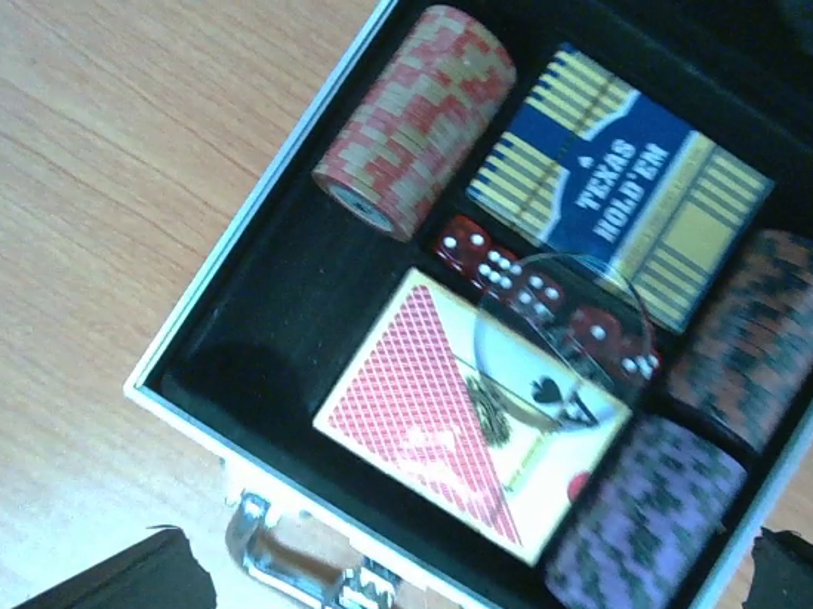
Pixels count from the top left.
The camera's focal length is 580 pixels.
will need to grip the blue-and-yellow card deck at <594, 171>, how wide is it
61 millimetres

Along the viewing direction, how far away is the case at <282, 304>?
204 millimetres

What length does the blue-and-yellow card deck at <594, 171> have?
89 millimetres

